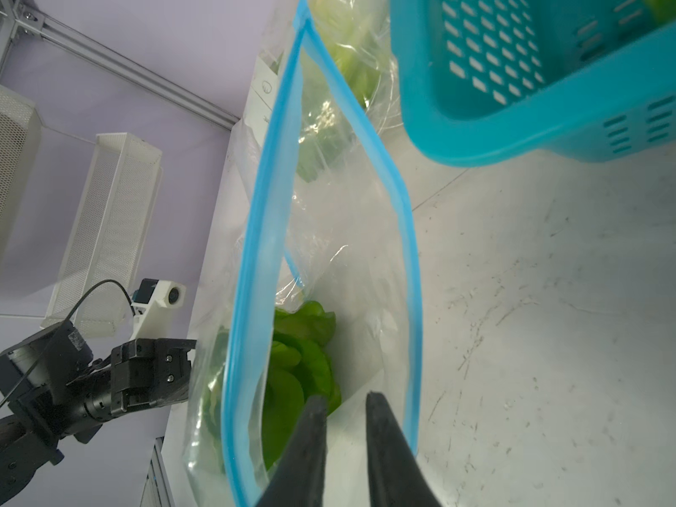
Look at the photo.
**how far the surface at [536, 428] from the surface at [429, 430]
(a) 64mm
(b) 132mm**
a

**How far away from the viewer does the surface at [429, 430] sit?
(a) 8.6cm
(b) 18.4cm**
b

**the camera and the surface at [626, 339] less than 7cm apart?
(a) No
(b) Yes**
a

